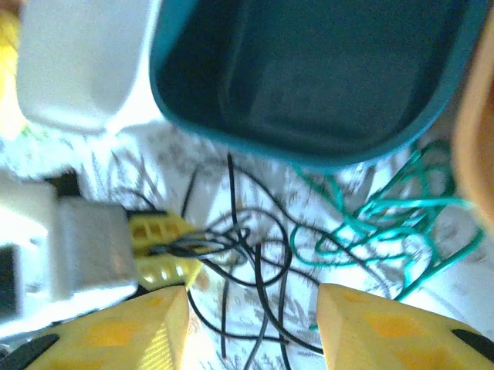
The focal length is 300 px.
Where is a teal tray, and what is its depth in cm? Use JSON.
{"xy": [323, 85], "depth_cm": 19.6}
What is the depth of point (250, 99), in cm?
22.1
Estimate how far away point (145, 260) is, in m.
0.167
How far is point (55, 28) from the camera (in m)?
0.282
